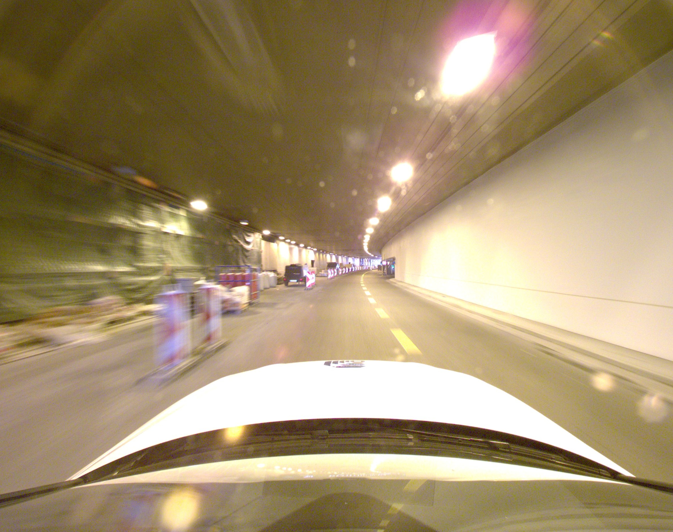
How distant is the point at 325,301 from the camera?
1069 cm

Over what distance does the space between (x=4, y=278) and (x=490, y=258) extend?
12.1 metres

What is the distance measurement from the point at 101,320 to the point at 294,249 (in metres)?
25.5

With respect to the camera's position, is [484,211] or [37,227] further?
[484,211]

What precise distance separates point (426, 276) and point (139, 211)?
1349cm

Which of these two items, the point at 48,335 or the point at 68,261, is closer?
the point at 48,335

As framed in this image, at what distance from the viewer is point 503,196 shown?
718 cm

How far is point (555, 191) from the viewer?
5449mm

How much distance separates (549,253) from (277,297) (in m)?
10.7

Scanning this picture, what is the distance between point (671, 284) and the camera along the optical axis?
3.57m

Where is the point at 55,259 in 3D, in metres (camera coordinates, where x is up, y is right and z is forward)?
(0.14, -7.19, 6.34)

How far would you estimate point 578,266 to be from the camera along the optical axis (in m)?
4.98

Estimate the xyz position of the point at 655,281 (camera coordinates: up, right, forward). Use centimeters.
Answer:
(-25, 469, 375)

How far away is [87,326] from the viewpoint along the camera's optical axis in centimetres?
576

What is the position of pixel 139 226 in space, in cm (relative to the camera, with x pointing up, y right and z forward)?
(130, -708, 882)

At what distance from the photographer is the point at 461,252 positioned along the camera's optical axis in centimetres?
993

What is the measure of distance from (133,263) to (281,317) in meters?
5.60

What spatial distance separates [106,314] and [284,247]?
21222 millimetres

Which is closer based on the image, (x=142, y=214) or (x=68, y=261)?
(x=68, y=261)

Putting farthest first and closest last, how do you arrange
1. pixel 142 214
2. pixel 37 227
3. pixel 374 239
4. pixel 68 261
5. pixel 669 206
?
pixel 374 239 → pixel 142 214 → pixel 68 261 → pixel 37 227 → pixel 669 206

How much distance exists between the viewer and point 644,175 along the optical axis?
3.84 meters

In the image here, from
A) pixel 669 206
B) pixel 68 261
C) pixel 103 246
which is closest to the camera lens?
pixel 669 206

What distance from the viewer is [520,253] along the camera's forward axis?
21.7 ft
